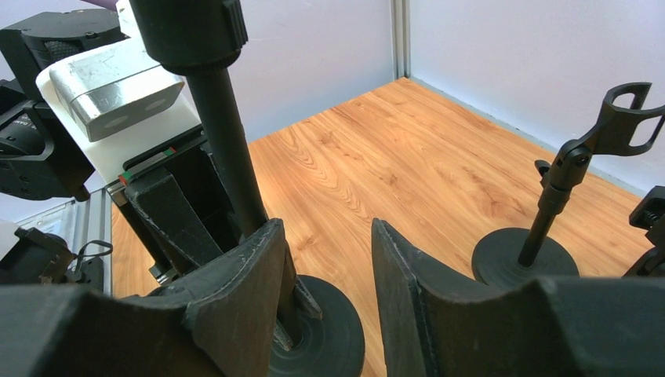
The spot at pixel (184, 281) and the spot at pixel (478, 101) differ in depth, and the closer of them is the spot at pixel (184, 281).
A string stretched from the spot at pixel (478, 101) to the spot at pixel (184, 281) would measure 28.3 inches.
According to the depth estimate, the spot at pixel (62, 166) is 9.1 inches from the camera.
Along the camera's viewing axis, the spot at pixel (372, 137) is 26.2 inches out.
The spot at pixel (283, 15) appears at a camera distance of 26.1 inches.
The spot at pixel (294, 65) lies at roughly 28.6 inches from the camera.
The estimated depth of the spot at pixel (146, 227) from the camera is 7.4 inches.
